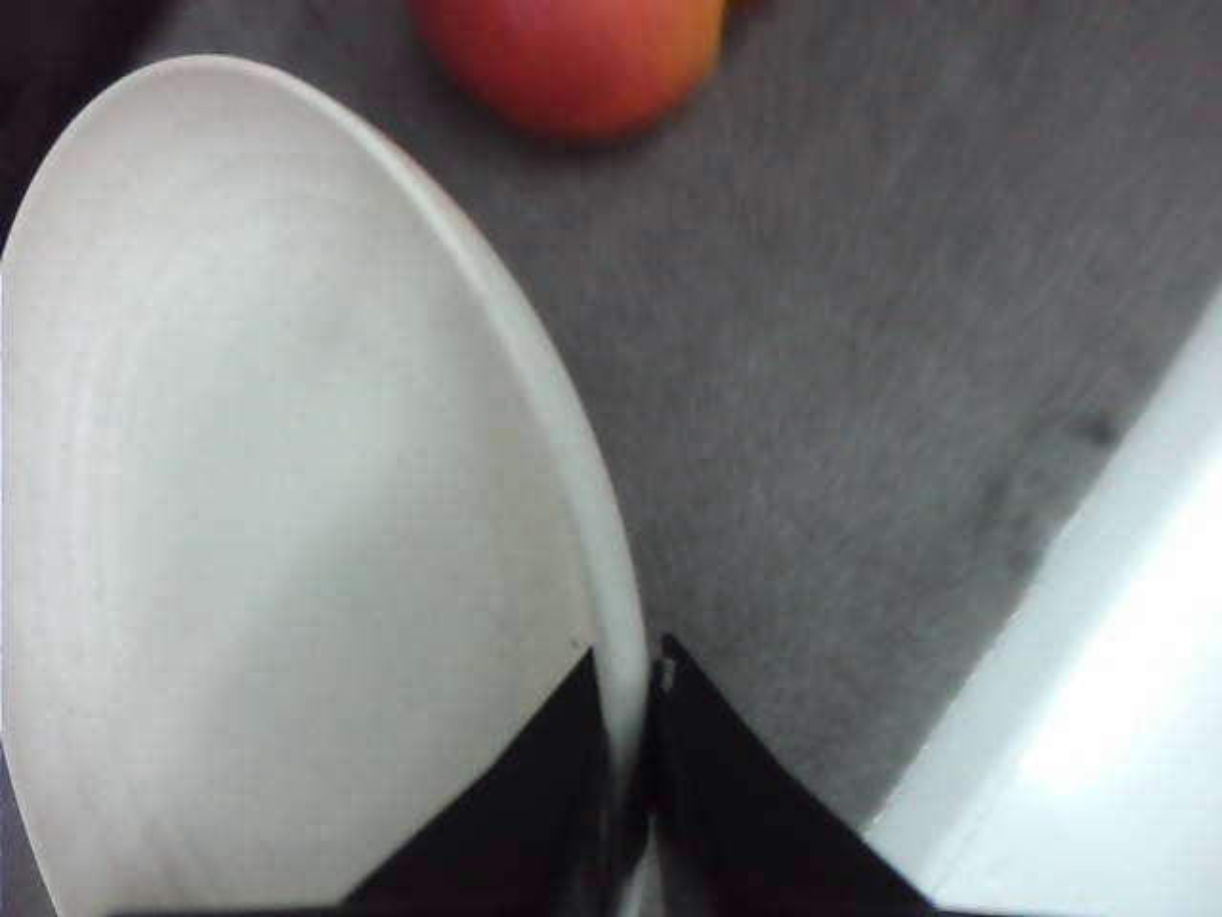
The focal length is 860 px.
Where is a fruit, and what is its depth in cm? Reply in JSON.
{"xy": [569, 67], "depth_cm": 19.9}
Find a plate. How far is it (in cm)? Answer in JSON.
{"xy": [316, 549], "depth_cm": 17.3}
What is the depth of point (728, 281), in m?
0.23
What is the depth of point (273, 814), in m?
0.19
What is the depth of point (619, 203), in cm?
23.8
